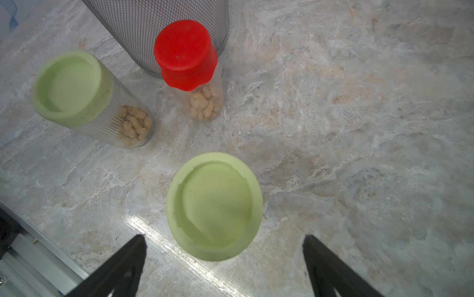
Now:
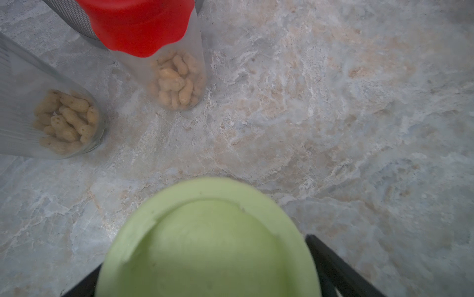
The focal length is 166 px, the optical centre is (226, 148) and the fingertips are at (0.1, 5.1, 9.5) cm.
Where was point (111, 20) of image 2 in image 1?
[174, 74]
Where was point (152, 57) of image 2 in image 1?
[192, 91]
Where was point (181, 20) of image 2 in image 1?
[209, 72]
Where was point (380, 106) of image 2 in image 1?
[356, 126]
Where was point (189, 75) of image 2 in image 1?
[212, 98]
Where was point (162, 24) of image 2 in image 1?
[199, 75]
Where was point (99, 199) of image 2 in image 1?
[144, 178]
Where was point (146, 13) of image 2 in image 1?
[192, 71]
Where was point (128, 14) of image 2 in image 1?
[183, 72]
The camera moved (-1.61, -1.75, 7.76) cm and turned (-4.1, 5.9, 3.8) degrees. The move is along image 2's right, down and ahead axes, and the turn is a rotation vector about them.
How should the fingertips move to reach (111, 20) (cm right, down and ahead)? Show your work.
Match in image 1: (174, 74)
Lens distortion: small
Without the rotation = (174, 74) rotated by (4.1, -5.9, -3.8) degrees = (147, 60)
Parallax in y = 60 − 20 = 40 px
Pixels from centre = 60 − 148 = -88 px
Depth = (focal length × move down − pixels from centre × move ahead) / parallax = (166 × (-1.75) − (-88) × 7.76) / 40 = (-290.5 − (-682.88)) / 40 = 392.38 / 40 = 9.8 cm
Right of the camera ≈ -6.8 cm
Down from the camera ≈ -7.1 cm
Offset = (right, down, depth) − fingertips = (-6.8, -7.1, 9.8) − (0.1, 5.1, 9.5) = (-6.9, -12.2, 0.3) cm
Would closing now pinch that exact spot? no
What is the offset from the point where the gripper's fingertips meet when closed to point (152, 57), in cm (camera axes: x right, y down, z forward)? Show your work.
Match in image 1: (192, 91)
Lens distortion: small
Without the rotation = (192, 91) rotated by (4.1, -5.9, -3.8) degrees = (168, 79)
Parallax in y = 79 − 57 = 22 px
Pixels from centre = 79 − 148 = -69 px
Depth = (focal length × move down − pixels from centre × move ahead) / parallax = (166 × (-1.75) − (-69) × 7.76) / 22 = (-290.5 − (-535.44)) / 22 = 244.94 / 22 = 11.1 cm
Right of the camera ≈ -4.9 cm
Down from the camera ≈ -5.7 cm
Offset = (right, down, depth) − fingertips = (-4.9, -5.7, 11.1) − (0.1, 5.1, 9.5) = (-5.0, -10.8, 1.6) cm
Would closing now pinch that exact spot? no
